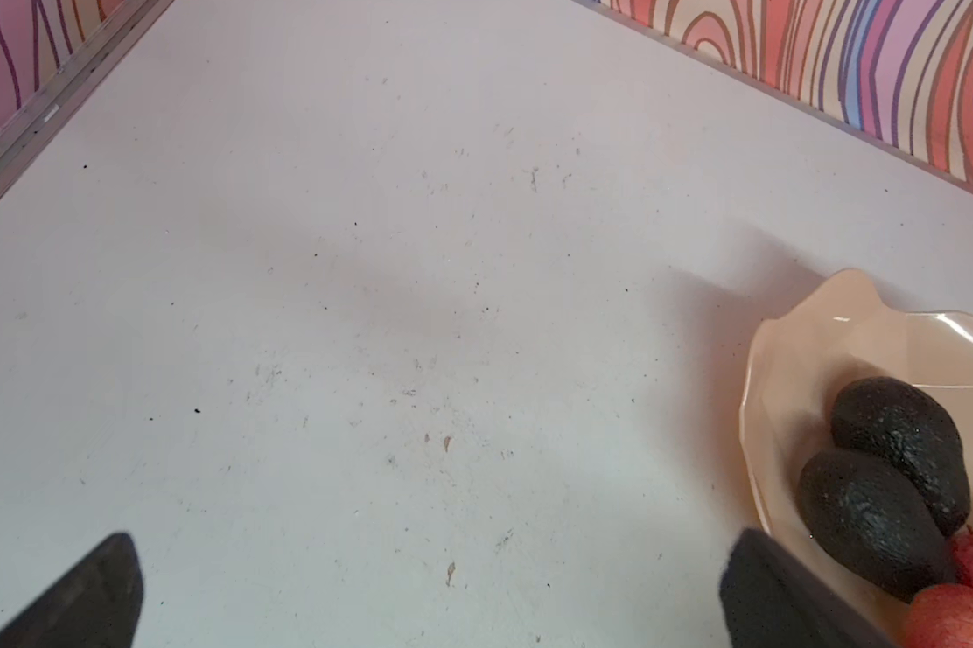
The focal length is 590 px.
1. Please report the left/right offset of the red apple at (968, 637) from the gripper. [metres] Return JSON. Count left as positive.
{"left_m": -0.276}
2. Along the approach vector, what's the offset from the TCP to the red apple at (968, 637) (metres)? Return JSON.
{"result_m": 0.116}
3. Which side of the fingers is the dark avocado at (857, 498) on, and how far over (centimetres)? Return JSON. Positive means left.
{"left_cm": -25.2}
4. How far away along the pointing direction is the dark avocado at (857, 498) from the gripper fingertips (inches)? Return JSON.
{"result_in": 6.9}
